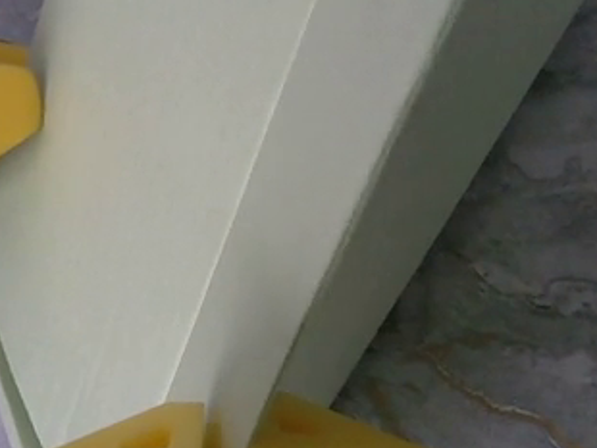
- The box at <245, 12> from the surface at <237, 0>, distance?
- 0.3 centimeters
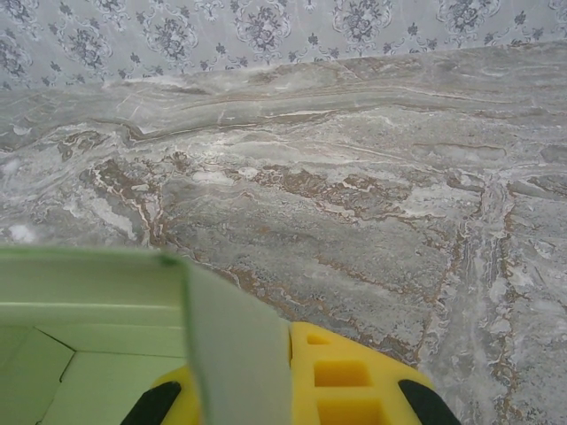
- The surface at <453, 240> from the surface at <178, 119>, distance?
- 28.5 centimeters
